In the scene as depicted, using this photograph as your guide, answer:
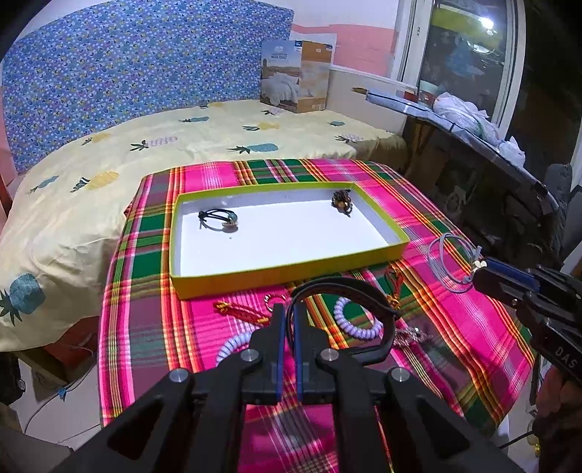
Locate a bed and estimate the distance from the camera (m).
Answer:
[142, 150], 0.671 m

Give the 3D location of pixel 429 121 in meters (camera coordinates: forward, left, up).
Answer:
(0.520, -0.402, 0.342)

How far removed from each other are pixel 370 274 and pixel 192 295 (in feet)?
0.661

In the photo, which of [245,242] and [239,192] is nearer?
[245,242]

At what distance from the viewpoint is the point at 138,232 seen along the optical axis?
0.259 m

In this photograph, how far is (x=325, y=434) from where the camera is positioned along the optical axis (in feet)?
0.413

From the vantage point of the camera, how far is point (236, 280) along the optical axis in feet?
0.673

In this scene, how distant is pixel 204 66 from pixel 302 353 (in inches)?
62.41

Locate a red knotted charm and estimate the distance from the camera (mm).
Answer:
(241,314), 200 mm

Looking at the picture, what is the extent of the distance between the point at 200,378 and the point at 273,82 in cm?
169.3

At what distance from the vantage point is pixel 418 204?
16.90 inches

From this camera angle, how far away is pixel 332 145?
2.815ft

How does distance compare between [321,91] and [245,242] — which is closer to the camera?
[245,242]

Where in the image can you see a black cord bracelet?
[220, 215]

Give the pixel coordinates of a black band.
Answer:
[366, 292]

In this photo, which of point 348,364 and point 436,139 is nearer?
point 348,364

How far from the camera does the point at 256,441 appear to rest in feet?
0.382

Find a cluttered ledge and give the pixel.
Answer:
(459, 117)

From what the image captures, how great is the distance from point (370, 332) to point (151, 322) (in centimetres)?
20.8

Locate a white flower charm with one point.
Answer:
(478, 265)

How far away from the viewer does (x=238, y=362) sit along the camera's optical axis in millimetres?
72

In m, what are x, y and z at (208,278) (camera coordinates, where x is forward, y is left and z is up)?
(0.192, 0.074, -0.036)

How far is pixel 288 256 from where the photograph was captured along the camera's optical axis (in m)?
0.265
